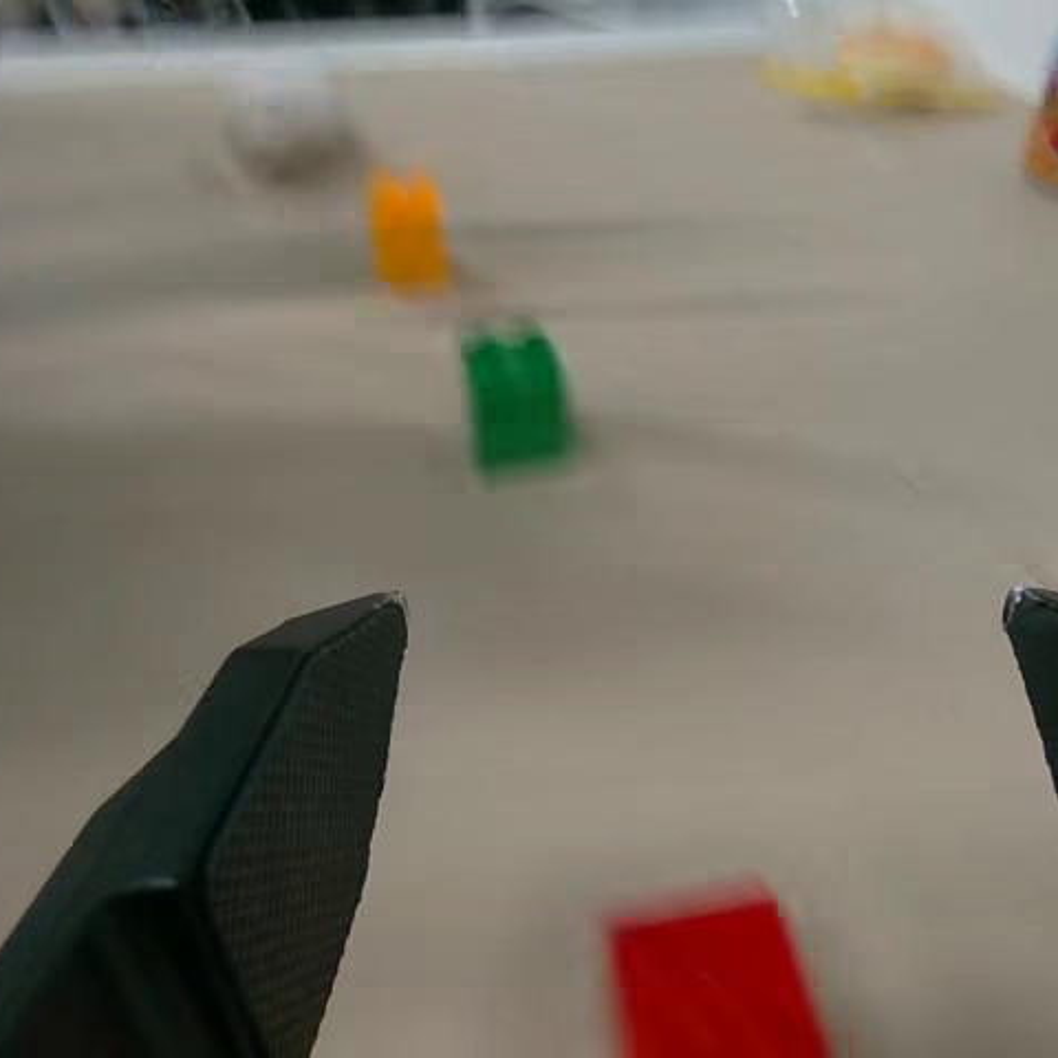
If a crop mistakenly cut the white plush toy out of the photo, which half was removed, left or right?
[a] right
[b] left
b
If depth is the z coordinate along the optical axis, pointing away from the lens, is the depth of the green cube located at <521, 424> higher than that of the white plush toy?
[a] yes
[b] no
b
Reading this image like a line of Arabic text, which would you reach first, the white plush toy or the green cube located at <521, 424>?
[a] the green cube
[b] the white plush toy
a
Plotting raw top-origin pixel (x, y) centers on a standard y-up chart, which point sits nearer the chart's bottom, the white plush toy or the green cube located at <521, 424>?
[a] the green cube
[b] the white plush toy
b
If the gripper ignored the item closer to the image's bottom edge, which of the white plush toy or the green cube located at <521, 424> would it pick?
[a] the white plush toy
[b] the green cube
a
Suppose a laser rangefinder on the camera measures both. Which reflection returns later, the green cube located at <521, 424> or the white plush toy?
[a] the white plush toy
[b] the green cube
a
